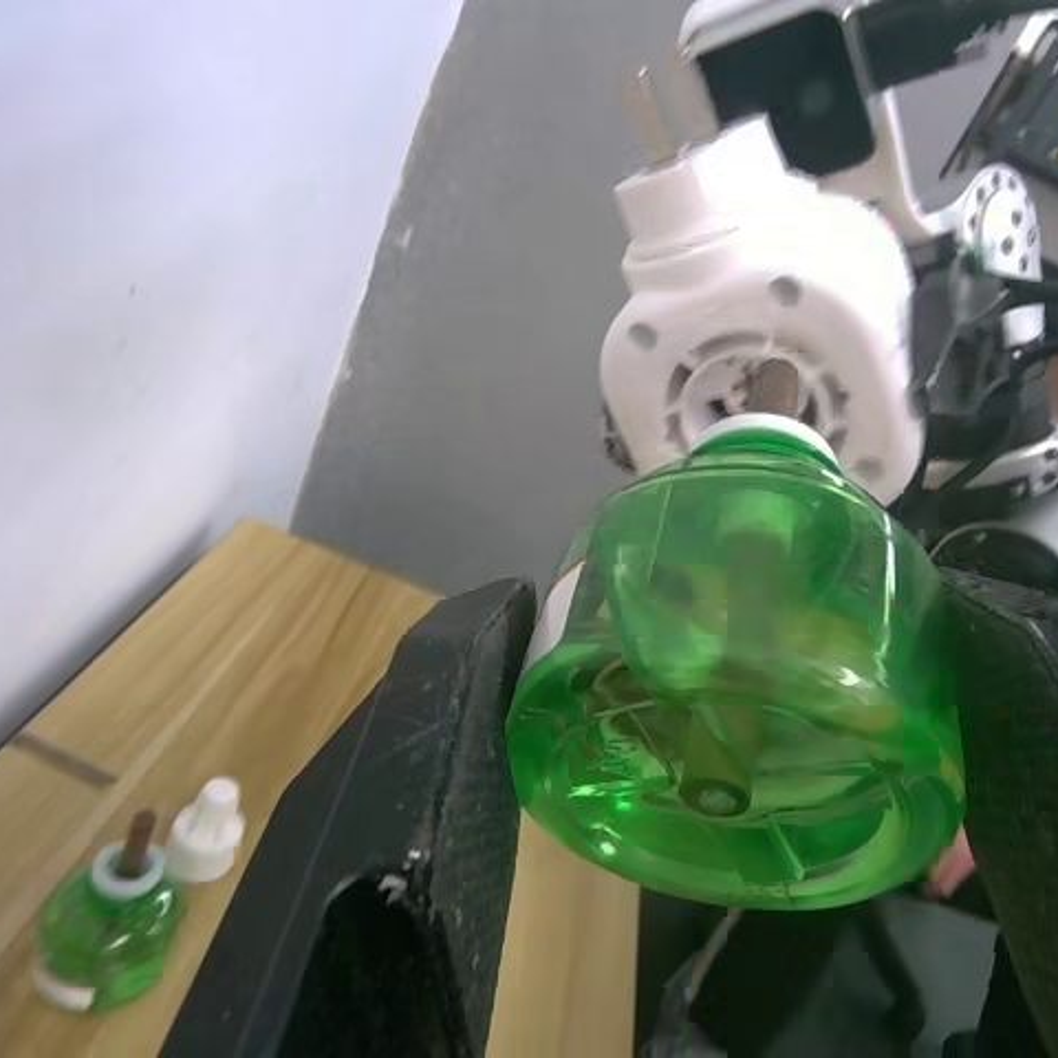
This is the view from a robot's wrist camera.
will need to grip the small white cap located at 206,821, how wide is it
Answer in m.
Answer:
0.028 m
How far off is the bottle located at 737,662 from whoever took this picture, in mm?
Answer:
73 mm
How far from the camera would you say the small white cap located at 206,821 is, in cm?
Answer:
32.9 cm
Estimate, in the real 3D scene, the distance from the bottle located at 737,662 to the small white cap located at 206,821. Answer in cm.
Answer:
32.8 cm
